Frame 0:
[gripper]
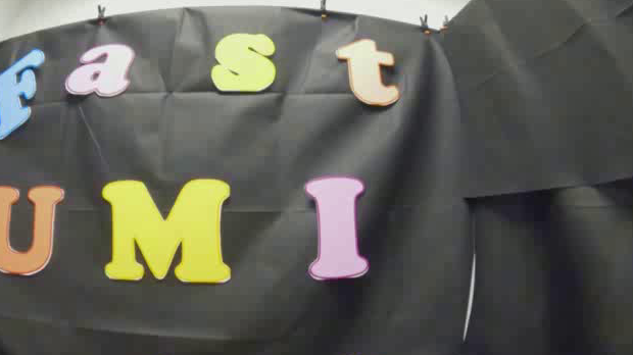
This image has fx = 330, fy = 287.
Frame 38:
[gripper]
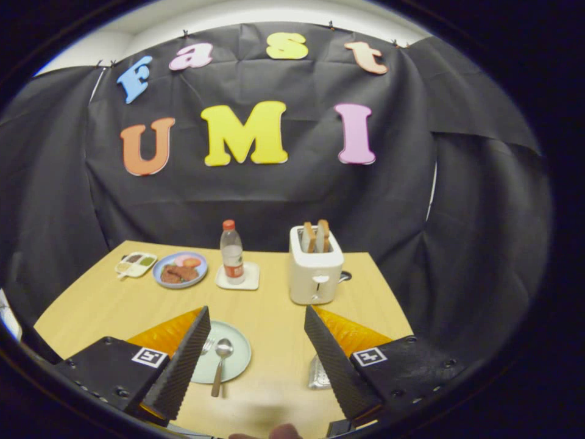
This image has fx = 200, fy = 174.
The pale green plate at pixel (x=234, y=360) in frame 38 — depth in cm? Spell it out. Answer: Twenty-nine centimetres
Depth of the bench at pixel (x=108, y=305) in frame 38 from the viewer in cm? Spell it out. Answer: Thirty-three centimetres
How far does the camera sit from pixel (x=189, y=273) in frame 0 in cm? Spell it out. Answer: Seventy-six centimetres
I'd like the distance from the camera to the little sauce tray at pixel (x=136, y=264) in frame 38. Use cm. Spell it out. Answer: Fifty-four centimetres
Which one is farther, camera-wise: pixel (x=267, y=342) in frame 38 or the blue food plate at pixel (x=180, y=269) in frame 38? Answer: The blue food plate at pixel (x=180, y=269) in frame 38
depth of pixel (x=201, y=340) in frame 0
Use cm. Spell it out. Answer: Seventy-one centimetres
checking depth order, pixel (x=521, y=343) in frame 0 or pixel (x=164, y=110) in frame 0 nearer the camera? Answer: Pixel (x=521, y=343) in frame 0
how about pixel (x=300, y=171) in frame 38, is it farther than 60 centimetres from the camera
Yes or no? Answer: Yes
